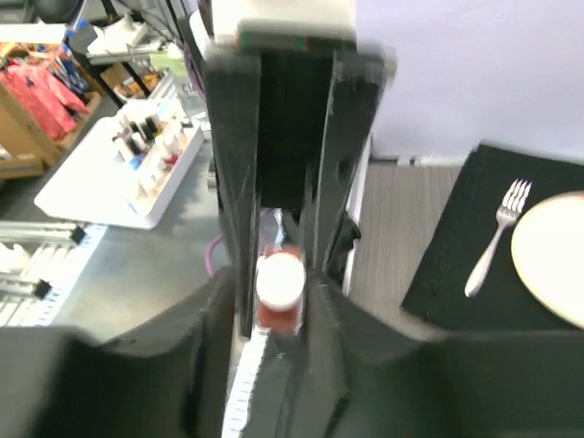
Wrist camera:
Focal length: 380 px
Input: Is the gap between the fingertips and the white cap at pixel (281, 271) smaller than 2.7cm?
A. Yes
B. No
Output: A. Yes
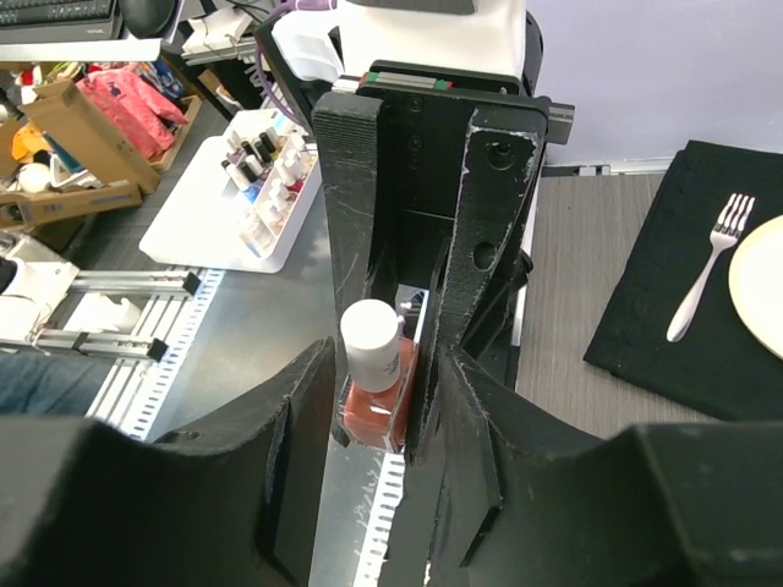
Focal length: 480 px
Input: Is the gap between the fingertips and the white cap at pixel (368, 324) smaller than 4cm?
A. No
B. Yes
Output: B. Yes
